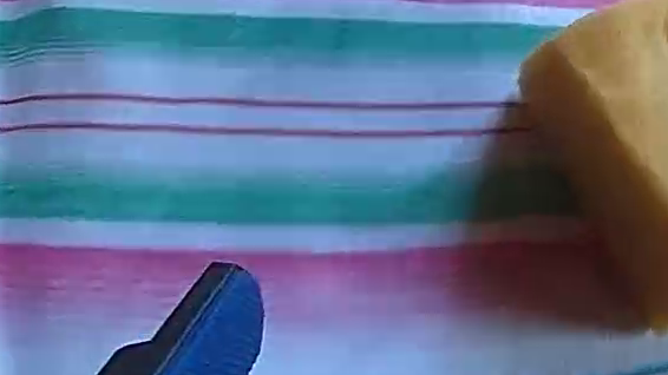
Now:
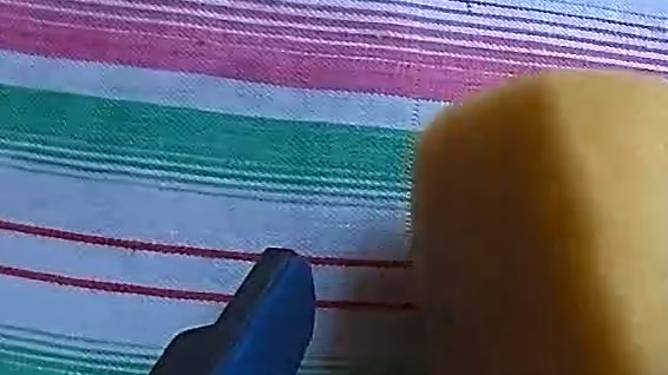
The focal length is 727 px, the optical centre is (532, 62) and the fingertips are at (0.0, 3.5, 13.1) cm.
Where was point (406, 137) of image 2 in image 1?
[528, 28]
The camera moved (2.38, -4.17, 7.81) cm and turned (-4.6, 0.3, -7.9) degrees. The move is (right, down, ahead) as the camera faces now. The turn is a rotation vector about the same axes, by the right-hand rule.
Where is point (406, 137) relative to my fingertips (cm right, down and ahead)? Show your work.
Same point in image 1: (528, 28)
Lens distortion: small
With the camera's turn undone = (528, 28) rotated by (4.6, -0.3, 7.9) degrees = (533, -31)
Disparity in y = -31 - 137 = -168 px
Pixels from centre = -31 - 62 = -93 px
Depth = (focal length * move down - pixels from centre * move ahead) / disparity = (727 * (-4.17) - (-93) * 7.81) / (-168) = (-3031.59 - (-726.33)) / (-168) = -2305.26 / (-168) = 13.7 cm
Right of the camera = (x - centre x) * depth / focal length = (406 - 532) * 13.7 / 727 = -2.4 cm
Down from the camera = (y - centre y) * depth / focal length = (137 - 62) * 13.7 / 727 = 1.4 cm
From the fingertips = (right, down, depth) - fingertips = (-2.4, 1.4, 13.7) - (0.0, 3.5, 13.1) = (-2.4, -2.1, 0.6) cm
Is that point where the fingertips would close? maybe
